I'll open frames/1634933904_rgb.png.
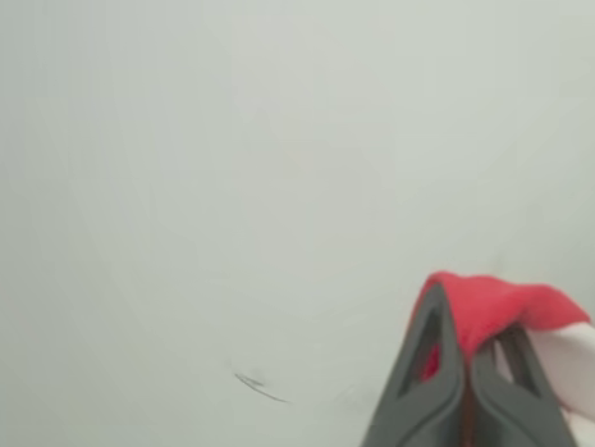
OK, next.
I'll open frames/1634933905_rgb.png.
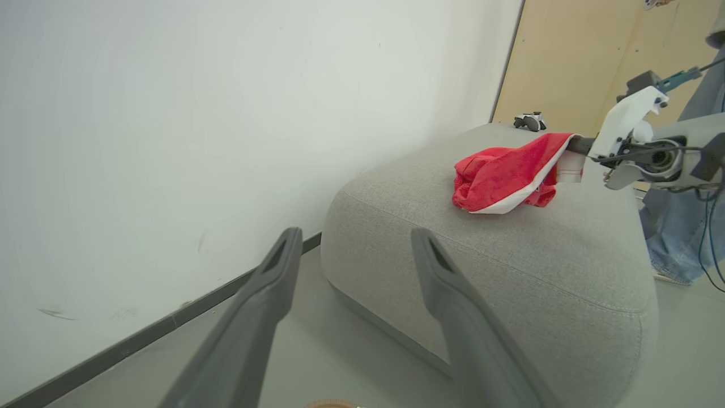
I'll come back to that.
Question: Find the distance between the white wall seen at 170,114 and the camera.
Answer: 0.515 m.

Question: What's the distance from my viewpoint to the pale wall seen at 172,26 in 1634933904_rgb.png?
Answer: 0.555 m.

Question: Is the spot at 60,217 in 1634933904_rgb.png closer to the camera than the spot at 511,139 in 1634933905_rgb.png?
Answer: Yes.

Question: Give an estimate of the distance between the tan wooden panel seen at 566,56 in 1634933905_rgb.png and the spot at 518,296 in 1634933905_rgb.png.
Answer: 1.820 m.

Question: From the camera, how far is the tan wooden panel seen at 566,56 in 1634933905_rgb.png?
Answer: 1.539 m.

